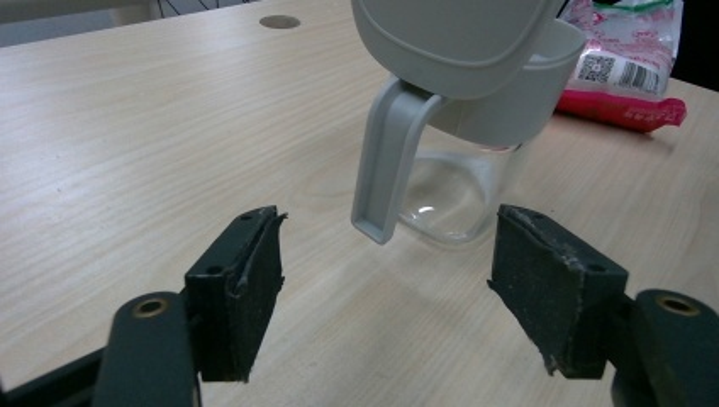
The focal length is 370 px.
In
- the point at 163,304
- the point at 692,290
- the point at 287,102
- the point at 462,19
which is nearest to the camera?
the point at 163,304

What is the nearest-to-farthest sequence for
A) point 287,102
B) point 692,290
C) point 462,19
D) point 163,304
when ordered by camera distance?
point 163,304
point 462,19
point 692,290
point 287,102

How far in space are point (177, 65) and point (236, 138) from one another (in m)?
0.137

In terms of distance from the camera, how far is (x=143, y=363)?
5.2cm

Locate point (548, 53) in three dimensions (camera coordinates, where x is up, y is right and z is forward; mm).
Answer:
(72, 90, 175)

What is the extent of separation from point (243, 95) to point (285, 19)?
0.200m

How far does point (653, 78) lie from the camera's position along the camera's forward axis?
0.285 meters

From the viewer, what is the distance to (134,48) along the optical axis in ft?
1.166

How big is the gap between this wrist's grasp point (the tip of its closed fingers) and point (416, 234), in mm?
99

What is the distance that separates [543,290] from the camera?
79mm

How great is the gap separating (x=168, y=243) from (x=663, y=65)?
0.390 meters

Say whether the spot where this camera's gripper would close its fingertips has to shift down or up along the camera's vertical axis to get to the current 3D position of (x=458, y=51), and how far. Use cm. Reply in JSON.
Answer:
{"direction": "up", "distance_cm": 5.6}

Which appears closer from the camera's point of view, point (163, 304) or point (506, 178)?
point (163, 304)

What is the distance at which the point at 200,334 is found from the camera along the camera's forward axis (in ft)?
0.223

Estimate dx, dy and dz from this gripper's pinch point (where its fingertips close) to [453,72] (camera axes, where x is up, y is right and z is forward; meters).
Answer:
(0.051, 0.022, 0.009)

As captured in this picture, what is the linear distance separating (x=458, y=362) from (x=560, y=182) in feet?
0.532

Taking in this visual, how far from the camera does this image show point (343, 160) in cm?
25.3

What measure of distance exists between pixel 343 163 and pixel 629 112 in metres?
0.240

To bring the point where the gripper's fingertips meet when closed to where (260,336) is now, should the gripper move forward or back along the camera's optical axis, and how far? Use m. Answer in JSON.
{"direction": "back", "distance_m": 0.032}

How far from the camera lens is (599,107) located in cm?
30.4

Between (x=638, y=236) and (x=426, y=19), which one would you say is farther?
(x=638, y=236)

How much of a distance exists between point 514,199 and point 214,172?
193 mm

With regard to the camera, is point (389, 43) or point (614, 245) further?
point (614, 245)

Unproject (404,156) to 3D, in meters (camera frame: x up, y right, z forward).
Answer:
(0.018, 0.017, 0.140)

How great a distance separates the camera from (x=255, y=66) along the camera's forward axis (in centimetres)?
34.7

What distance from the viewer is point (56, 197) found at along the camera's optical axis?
20.5 cm

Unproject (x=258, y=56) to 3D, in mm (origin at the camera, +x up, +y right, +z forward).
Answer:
(146, -100, 364)
